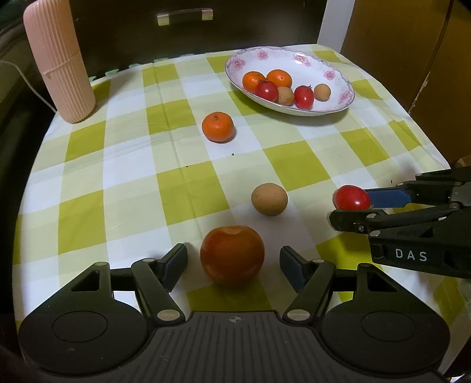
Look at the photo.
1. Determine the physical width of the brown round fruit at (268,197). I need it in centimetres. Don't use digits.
three centimetres
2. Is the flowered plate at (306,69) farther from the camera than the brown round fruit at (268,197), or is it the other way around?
the flowered plate
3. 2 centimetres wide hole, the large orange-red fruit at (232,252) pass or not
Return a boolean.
false
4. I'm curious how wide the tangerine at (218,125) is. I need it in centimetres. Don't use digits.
three centimetres
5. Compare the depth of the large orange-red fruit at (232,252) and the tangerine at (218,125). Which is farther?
the tangerine
